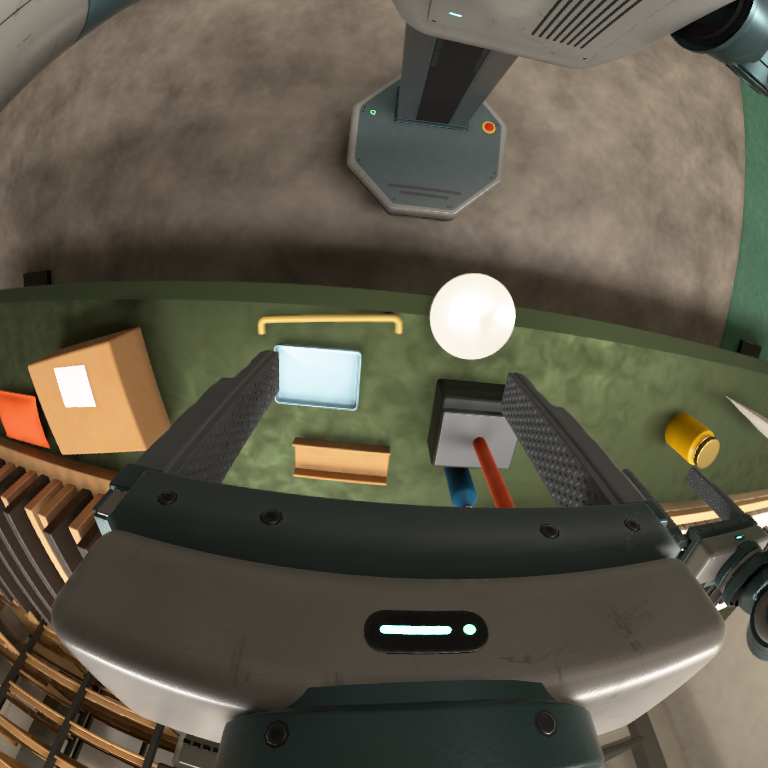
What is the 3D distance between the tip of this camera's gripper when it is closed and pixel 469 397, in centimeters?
51.1

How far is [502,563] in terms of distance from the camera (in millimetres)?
63

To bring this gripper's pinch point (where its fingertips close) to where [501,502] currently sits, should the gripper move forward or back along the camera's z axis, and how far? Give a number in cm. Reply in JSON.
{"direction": "forward", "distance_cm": 30.5}

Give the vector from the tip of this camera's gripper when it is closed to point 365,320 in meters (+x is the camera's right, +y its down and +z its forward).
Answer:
(-0.041, -0.122, 0.514)

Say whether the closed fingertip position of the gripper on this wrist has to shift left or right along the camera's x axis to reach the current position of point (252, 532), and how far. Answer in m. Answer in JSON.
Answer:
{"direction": "left", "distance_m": 0.030}

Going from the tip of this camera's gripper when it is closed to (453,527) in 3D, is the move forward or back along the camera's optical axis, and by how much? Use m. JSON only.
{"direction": "back", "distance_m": 0.136}

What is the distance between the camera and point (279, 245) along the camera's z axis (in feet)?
4.80

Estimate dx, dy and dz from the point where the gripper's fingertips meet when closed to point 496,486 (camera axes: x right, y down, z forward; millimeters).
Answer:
(169, 161, 341)

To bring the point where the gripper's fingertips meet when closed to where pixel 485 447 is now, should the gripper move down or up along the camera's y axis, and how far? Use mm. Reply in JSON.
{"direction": "down", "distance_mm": 117}

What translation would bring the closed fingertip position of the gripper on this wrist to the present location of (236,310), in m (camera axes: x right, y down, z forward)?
(-0.312, -0.151, 0.521)

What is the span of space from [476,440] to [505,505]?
19.4cm

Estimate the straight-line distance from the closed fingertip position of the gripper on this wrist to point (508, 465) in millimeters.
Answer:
589

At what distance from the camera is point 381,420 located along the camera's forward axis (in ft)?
2.69

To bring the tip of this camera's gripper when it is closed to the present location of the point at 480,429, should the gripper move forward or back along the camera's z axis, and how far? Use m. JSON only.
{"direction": "forward", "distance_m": 0.477}

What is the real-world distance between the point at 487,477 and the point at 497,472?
18mm

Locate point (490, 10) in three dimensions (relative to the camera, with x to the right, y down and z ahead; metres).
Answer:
(0.100, -0.349, 0.214)

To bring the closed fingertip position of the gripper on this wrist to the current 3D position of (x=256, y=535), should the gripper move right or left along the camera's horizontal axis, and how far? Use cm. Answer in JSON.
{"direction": "left", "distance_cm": 2.9}

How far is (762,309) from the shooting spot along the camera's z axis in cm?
147.8

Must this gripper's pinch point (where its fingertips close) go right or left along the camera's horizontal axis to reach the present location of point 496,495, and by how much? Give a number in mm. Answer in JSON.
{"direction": "right", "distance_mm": 165}
